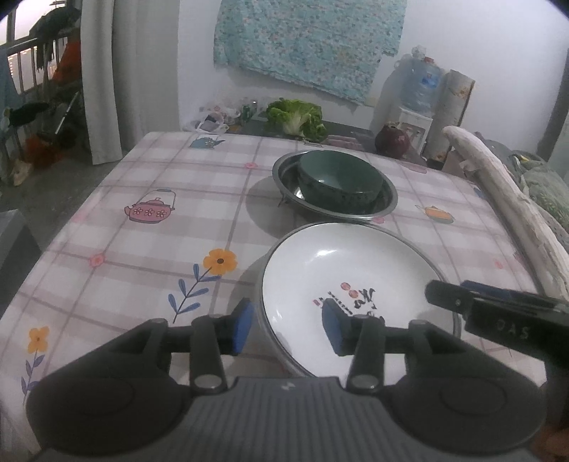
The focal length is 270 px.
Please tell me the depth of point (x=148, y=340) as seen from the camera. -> 7.7 cm from the camera.
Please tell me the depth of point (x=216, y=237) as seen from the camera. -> 30.2 cm from the camera.
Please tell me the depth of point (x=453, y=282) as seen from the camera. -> 29.5 cm from the camera.
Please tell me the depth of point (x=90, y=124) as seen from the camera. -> 111.3 cm from the camera.
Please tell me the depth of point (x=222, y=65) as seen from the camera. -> 173.9 cm from the camera.
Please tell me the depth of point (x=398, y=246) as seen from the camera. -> 27.9 cm from the camera.
